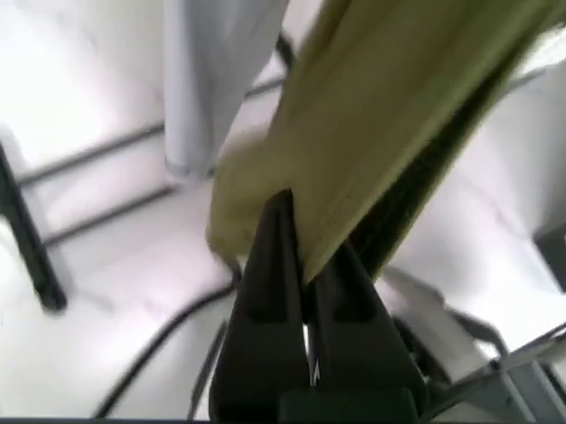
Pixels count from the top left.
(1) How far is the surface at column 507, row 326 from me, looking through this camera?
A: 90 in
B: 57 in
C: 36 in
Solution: C
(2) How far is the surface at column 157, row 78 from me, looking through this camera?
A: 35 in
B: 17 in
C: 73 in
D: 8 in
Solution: A
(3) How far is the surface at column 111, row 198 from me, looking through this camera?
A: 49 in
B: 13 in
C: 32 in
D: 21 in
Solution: C
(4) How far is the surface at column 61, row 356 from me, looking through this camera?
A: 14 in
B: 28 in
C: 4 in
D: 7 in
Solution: B
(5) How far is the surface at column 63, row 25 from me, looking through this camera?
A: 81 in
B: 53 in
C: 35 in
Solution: C
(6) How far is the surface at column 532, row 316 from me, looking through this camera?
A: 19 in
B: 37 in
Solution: B
